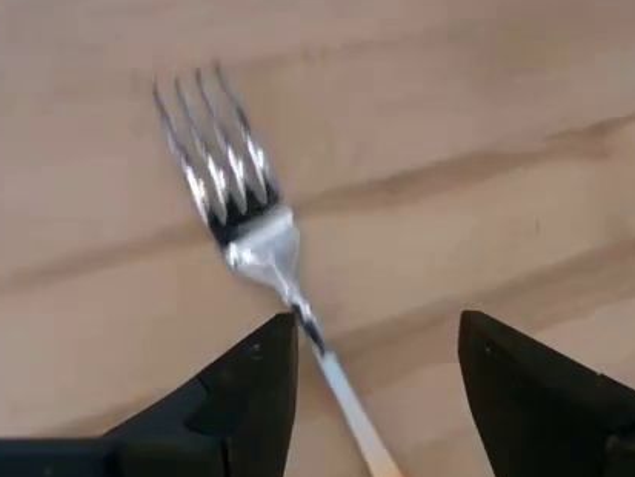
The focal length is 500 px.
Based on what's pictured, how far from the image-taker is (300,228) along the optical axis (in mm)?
163

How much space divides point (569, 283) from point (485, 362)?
119 millimetres

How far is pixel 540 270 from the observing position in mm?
184

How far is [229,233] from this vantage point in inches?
6.21

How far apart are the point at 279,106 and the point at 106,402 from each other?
0.11 m

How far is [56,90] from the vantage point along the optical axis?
14.7 cm

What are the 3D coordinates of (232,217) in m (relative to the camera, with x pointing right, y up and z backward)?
(-0.027, 0.006, -0.158)

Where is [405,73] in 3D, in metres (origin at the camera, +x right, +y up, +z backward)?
(0.030, 0.057, -0.172)

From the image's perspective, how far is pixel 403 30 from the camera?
17.2 cm

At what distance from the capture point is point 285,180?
0.16 m

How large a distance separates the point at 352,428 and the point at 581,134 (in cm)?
13.9

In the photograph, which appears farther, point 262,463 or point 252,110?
point 252,110

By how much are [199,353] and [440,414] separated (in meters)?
0.09

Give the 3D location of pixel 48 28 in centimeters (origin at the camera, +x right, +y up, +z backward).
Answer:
(-7.8, 6.1, -14.7)

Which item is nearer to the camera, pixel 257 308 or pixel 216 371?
pixel 216 371

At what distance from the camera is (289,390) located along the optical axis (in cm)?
9.4

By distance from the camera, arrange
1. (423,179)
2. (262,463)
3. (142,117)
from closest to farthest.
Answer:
(262,463) → (142,117) → (423,179)

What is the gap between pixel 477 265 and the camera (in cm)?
17.8

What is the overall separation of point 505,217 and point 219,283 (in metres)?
0.10

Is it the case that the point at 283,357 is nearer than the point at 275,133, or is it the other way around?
the point at 283,357

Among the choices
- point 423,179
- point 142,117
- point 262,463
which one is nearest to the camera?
point 262,463

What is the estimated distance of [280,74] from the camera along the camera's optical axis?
6.38 inches

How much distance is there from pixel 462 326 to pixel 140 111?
11.2 cm
